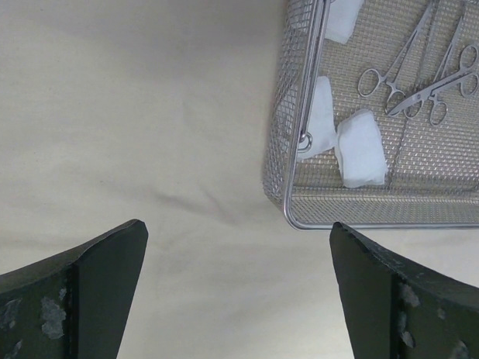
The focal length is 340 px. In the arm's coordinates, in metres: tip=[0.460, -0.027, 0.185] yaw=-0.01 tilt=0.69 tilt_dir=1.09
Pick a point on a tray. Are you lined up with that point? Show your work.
Tray: pixel (411, 225)
Where the gripper would land if lowered vertically: (179, 158)
Offset right in the image ≈ 0.214 m
Offset up in the image ≈ -0.066 m
Image right, in the arm's axes = (cos(yaw), sin(yaw)) = (cos(-0.01), sin(-0.01)) = (1.000, -0.010)
Image up, in the arm's axes = (-sin(yaw), cos(yaw)) = (0.010, 1.000)
Move = offset right · image right + offset up · image up = 0.214 · (1.000, -0.010) + (-0.066) · (0.010, 1.000) = (0.213, -0.068) m
New position = tip + move = (0.460, -0.027) + (0.213, -0.068) = (0.673, -0.095) m
Length of the move = √(0.213² + (-0.068)²) = 0.224 m
Lined up (within 0.02 m)? 0.224 ≥ 0.02, so no
